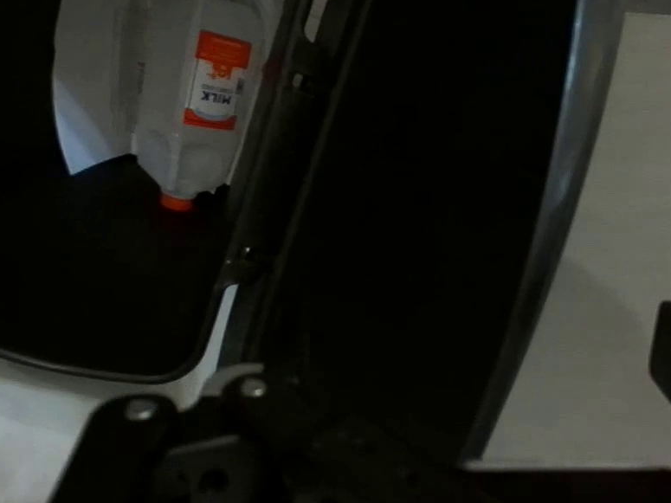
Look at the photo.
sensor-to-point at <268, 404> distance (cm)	11.0
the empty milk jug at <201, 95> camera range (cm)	73.5
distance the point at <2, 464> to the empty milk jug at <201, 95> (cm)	43.0
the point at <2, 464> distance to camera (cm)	48.3
